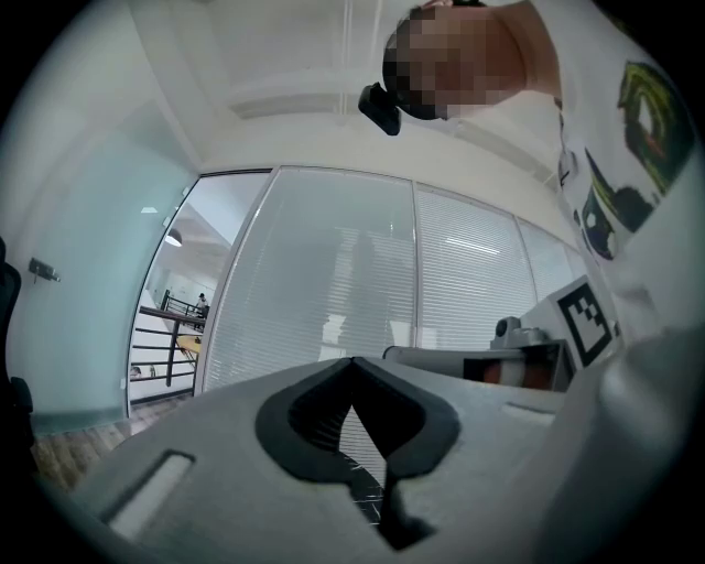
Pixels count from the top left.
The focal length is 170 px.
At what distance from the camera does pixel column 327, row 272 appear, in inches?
approx. 35.9 in
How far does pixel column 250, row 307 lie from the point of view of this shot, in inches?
approx. 32.3 in
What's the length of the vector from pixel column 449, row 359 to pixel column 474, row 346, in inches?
approx. 40.9 in
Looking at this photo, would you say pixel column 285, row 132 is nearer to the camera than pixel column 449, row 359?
no
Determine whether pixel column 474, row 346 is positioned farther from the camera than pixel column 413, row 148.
no
